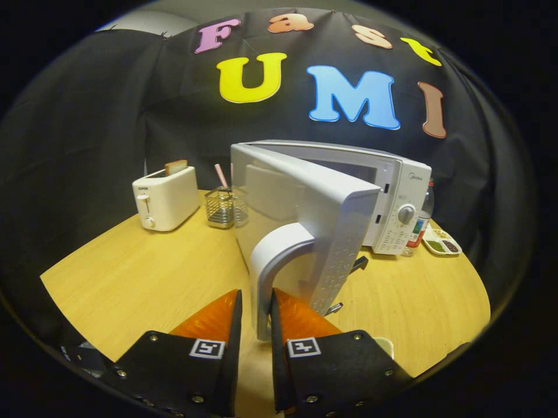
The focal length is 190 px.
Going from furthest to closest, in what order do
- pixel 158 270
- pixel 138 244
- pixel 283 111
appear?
pixel 283 111 > pixel 138 244 > pixel 158 270

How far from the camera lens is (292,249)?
0.111m

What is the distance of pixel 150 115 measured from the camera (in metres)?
0.709

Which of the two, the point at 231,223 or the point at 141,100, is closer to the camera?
the point at 231,223

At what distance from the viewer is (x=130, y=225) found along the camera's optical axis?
499mm

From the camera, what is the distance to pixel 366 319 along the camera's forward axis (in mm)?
232

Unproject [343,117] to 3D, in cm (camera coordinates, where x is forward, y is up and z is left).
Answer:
(61.2, 39.3, -25.0)

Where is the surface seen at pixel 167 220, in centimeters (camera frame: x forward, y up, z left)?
(45.4, -3.5, 30.0)

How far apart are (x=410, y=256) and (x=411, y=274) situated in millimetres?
81

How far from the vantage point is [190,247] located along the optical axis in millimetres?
417

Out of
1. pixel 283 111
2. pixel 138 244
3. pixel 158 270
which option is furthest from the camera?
pixel 283 111

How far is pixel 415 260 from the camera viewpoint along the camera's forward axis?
374mm

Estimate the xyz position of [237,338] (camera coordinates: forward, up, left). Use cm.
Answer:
(7.3, -7.4, 1.9)

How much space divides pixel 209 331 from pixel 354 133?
0.752 metres

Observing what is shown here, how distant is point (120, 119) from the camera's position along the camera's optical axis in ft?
1.849

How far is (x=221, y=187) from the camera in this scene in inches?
22.61

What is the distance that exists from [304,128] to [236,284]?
65.4 cm

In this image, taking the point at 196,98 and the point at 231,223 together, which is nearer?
the point at 231,223

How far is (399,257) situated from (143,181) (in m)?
0.689

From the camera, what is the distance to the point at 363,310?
0.822ft

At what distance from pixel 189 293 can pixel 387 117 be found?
852mm

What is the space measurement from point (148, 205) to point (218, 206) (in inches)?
8.12

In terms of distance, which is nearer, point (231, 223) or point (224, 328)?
point (224, 328)
